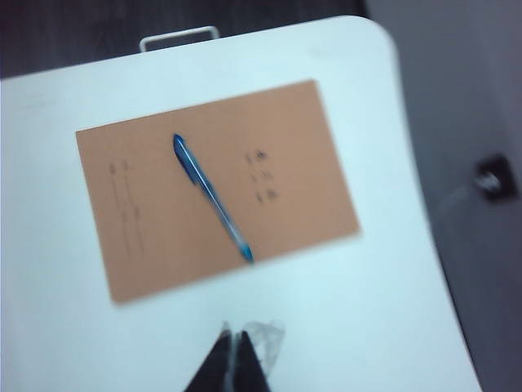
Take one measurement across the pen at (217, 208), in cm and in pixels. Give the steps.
True size ≈ 15.0 cm
Opposite edges: (173, 136), (250, 262)
Size in the image = sqrt((250 - 173)^2 + (262 - 136)^2) = 148 px
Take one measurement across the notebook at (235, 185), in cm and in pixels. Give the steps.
True size ≈ 25.3 cm
Opposite edges: (95, 217), (339, 162)
Size in the image = sqrt((339 - 95)^2 + (217 - 162)^2) = 250 px
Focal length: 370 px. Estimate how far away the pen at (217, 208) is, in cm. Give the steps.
Depth = focal length * true size / size in the image = 370 * 15.0 / 148 = 37.5 cm
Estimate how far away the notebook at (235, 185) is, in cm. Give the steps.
Depth = focal length * true size / size in the image = 370 * 25.3 / 250 = 37.4 cm
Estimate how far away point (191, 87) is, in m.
0.393
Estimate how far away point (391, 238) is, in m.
0.391
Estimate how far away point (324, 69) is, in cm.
41.1
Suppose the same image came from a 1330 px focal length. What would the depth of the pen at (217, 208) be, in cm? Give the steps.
Depth = focal length * true size / size in the image = 1330 * 15.0 / 148 = 134.8 cm
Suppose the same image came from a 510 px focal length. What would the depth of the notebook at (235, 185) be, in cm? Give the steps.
Depth = focal length * true size / size in the image = 510 * 25.3 / 250 = 51.6 cm
